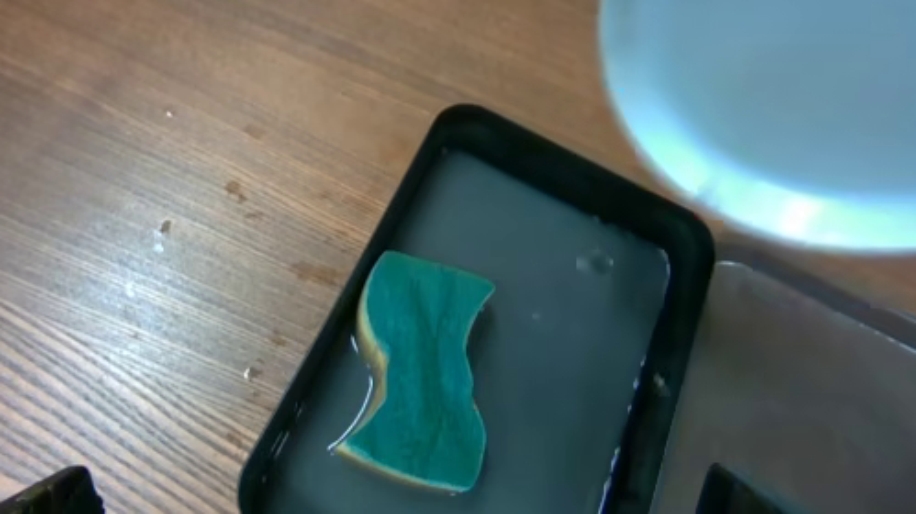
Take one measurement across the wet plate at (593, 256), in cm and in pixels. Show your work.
True size ≈ 19.0 cm
Edge pixels: (336, 306), (656, 466)
Size in the image = √((656 - 336)² + (466 - 306)²) = 358 px
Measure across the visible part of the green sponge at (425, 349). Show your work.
True size ≈ 11.4 cm
Edge pixels: (405, 480), (439, 264)
Size in the image = √((439 - 405)² + (480 - 264)²) = 219 px
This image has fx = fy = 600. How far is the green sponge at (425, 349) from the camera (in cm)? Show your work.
Depth = focal length × true size / size in the image = 600 × 11.4 / 219 = 31.2 cm
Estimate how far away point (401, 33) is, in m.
0.430
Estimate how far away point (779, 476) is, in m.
0.349
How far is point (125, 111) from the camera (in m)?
0.367
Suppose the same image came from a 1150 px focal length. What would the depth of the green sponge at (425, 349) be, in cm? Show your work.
Depth = focal length × true size / size in the image = 1150 × 11.4 / 219 = 59.9 cm
